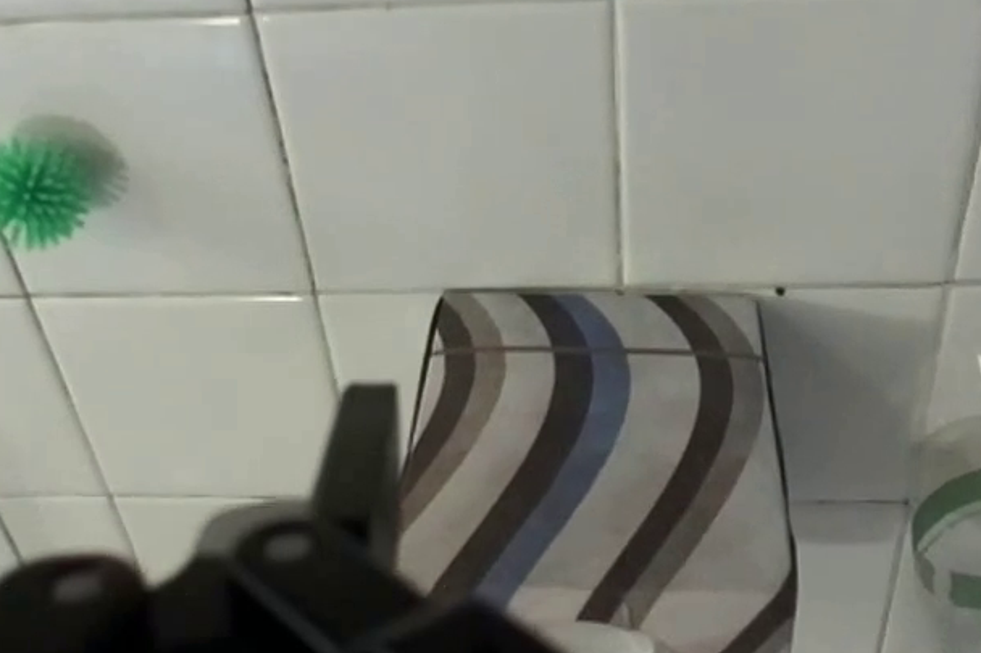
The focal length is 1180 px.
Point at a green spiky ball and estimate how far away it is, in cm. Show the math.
Pixel: (33, 178)
Opposite edges: (30, 139), (30, 247)
Span in the image = 247 − 139 = 108 px
Real span ≈ 3.5 cm
Depth = focal length × real span ÷ span in the image = 1180 × 3.5 ÷ 108 = 38.2 cm
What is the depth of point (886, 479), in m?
0.463
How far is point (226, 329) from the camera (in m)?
0.447
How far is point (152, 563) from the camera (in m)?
0.539
